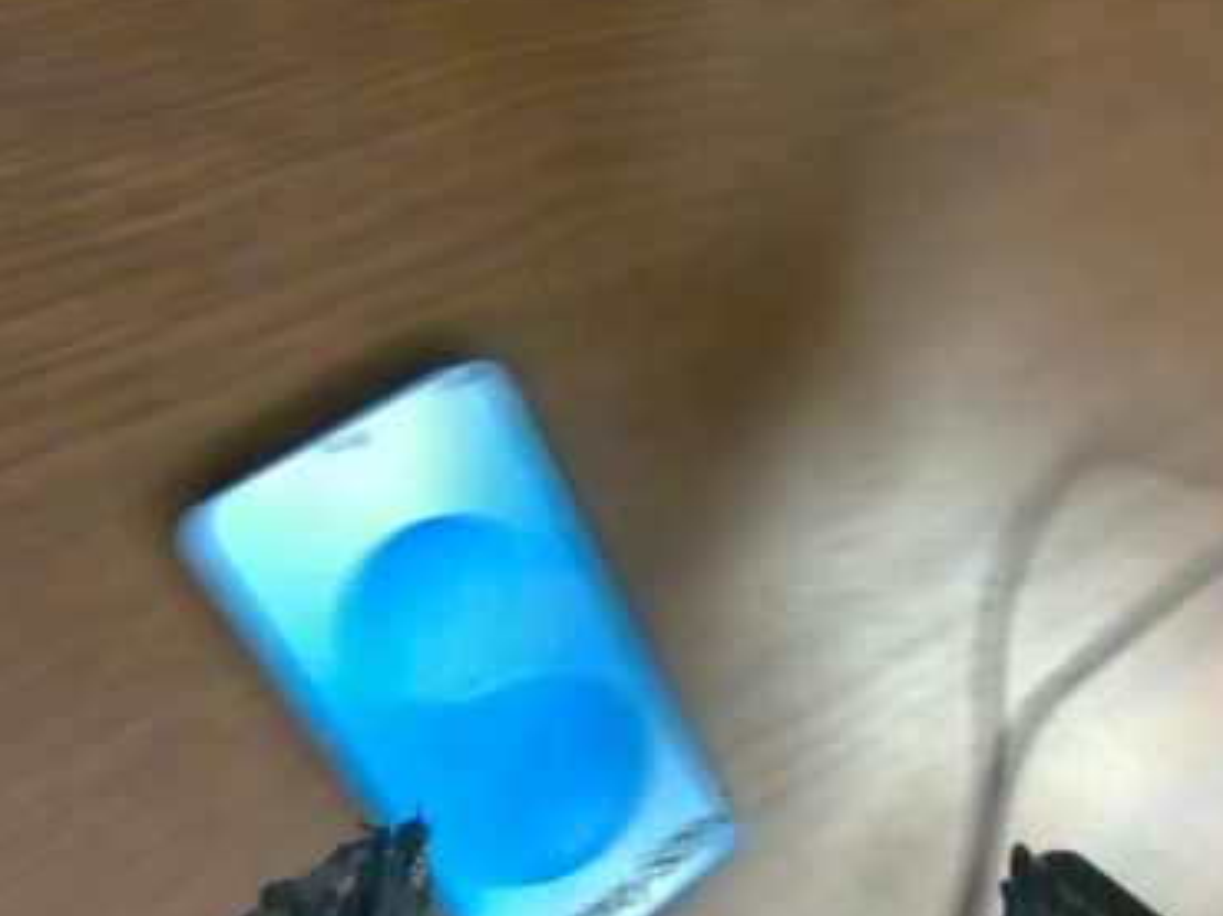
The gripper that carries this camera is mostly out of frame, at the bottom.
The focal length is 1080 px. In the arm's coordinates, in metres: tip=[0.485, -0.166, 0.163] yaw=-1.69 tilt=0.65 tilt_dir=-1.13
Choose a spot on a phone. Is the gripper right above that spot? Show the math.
Phone: pixel (391, 557)
Spot straight below the gripper: (325, 590)
Offset right in the image ~ 0.013 m
Offset up in the image ~ 0.007 m
Image right, in the arm's axes = (cos(yaw), sin(yaw)) = (cos(-1.69), sin(-1.69)) = (-0.119, -0.993)
Image up, in the arm's axes = (-sin(yaw), cos(yaw)) = (0.993, -0.119)
Move = offset right * image right + offset up * image up = 0.013 * (-0.119, -0.993) + 0.007 * (0.993, -0.119) = (0.005, -0.014) m
Goal = tip + move = (0.485, -0.166) + (0.005, -0.014) = (0.490, -0.180) m
Length of the move = sqrt(0.005**2 + (-0.014)**2) = 0.015 m
Lined up (within 0.02 m)? 0.015 < 0.02, so yes
